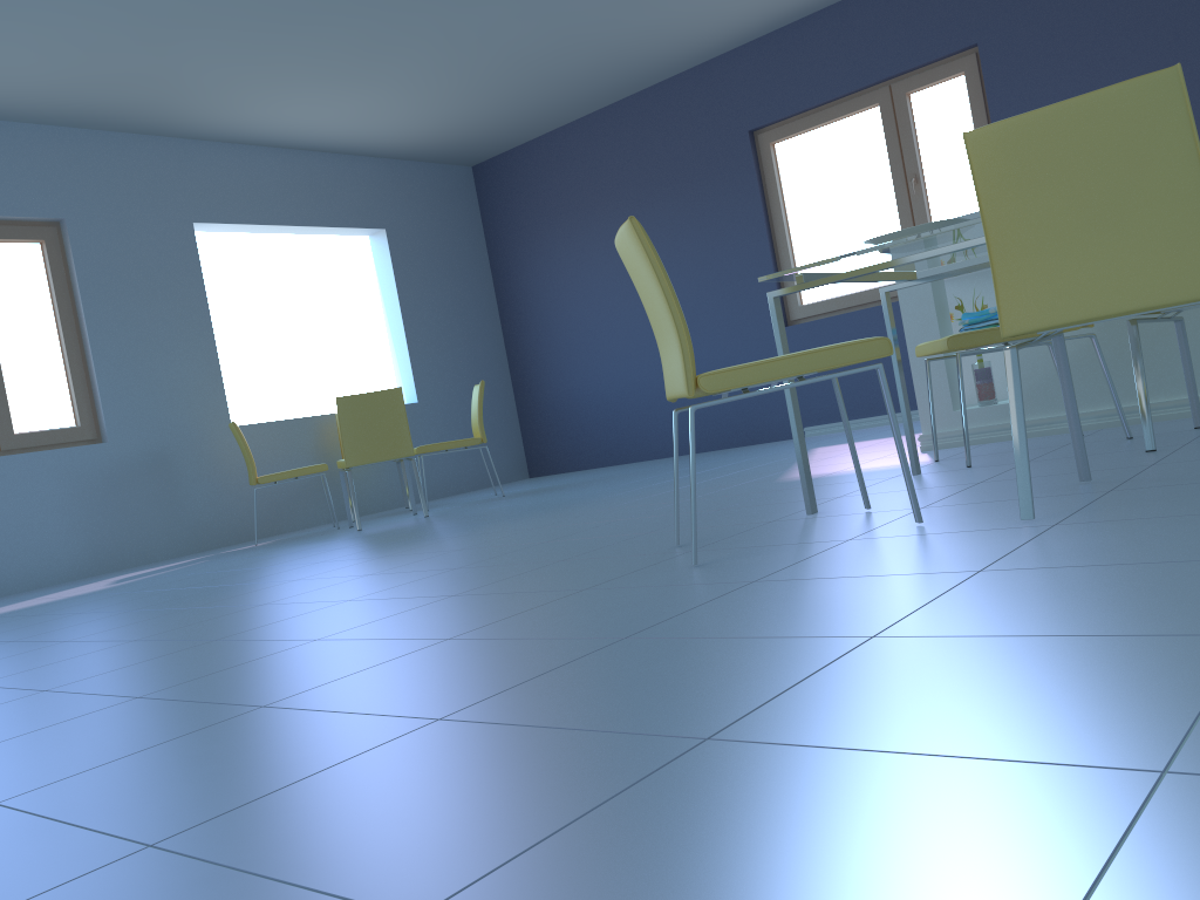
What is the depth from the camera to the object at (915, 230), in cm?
237.6
